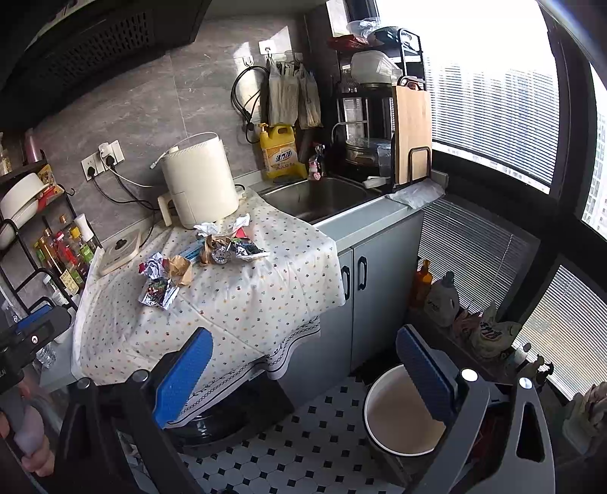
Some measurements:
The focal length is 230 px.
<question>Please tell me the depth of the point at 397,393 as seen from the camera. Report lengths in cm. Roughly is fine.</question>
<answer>Its depth is about 58cm.</answer>
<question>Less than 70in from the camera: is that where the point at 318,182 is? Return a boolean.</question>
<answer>true</answer>
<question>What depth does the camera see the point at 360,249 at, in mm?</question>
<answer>609mm, roughly.</answer>
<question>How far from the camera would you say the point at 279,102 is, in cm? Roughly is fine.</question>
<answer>Approximately 75cm.</answer>
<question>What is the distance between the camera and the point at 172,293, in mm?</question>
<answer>Estimated at 436mm.</answer>
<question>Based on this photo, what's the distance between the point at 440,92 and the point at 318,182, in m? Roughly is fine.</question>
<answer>Roughly 0.60m in a straight line.</answer>
